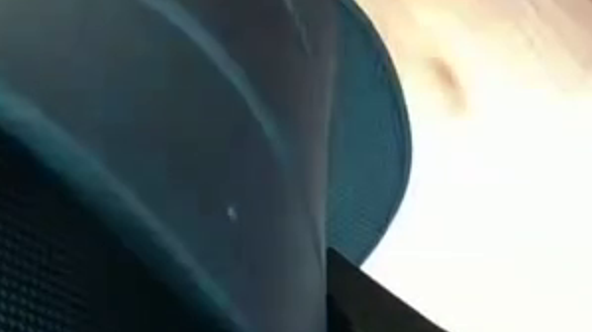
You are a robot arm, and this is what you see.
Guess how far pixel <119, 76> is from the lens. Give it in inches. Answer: Approx. 2.6 inches
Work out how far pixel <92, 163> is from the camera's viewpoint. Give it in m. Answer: Approx. 0.054 meters
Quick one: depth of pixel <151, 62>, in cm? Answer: Approx. 7.1 centimeters
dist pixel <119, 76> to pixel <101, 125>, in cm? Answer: Approx. 1.0 centimeters
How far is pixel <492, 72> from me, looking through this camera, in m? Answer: Approx. 0.203 meters
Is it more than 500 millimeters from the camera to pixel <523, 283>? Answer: Nope
